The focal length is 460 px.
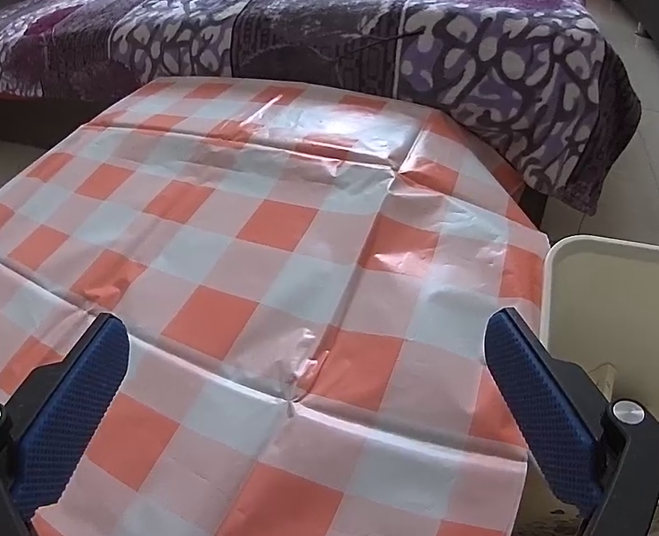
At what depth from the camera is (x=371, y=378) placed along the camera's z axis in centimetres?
29.0

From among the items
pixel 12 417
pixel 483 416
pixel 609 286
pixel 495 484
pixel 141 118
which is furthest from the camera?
pixel 141 118

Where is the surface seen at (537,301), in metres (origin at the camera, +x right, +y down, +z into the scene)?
(0.152, 0.029, 0.316)

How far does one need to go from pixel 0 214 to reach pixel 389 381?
47.1 cm

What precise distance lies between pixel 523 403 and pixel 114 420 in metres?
0.27

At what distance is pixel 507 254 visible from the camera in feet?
1.15

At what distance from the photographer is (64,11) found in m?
0.88

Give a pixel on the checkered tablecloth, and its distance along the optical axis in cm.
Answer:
[242,266], 37.1 cm

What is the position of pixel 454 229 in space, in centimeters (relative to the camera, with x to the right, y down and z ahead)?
(10.4, -3.0, 37.7)

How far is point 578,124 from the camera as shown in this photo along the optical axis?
0.50m

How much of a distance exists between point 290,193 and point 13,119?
113.0 cm

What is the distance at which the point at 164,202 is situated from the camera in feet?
1.44

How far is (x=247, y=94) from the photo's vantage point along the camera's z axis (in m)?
0.58

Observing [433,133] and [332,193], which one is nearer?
[332,193]

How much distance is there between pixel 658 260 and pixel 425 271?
0.22m

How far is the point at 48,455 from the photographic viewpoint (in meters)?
0.07

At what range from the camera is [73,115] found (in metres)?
0.90

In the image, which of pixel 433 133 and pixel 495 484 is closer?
pixel 495 484
